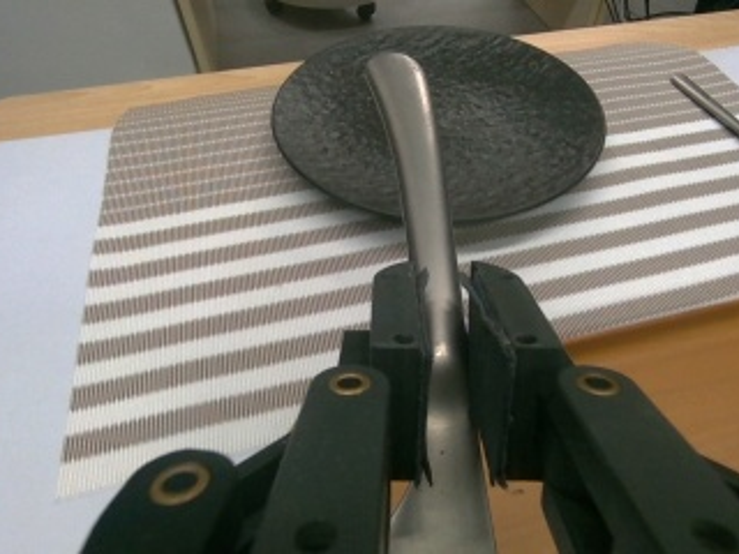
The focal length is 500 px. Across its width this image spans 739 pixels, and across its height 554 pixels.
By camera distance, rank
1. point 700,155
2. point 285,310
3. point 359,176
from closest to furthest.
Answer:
point 285,310 < point 359,176 < point 700,155

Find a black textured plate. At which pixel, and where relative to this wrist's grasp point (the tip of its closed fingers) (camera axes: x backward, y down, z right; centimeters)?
(513, 114), offset (-21.7, -11.6, 8.2)

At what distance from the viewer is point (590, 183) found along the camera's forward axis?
0.974ft

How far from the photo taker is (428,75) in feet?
1.171

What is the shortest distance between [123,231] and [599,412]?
0.281 m

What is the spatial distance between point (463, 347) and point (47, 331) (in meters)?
0.223

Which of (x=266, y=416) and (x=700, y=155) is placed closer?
(x=266, y=416)

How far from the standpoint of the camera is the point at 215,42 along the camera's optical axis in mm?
1641

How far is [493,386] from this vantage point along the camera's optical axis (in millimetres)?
83

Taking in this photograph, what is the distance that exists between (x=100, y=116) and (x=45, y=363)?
0.238 m

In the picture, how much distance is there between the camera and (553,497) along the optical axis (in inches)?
2.82

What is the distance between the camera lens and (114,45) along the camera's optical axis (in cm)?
125.5

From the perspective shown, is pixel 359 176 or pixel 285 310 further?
pixel 359 176

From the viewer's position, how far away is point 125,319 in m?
0.248

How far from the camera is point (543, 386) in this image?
0.247 feet

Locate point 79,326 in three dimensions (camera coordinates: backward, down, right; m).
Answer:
(-0.247, 0.024, -0.139)

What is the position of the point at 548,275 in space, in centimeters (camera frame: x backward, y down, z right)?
(-25.5, -0.1, 9.3)

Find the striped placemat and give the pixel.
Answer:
(202, 301)

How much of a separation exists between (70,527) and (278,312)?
0.116 meters
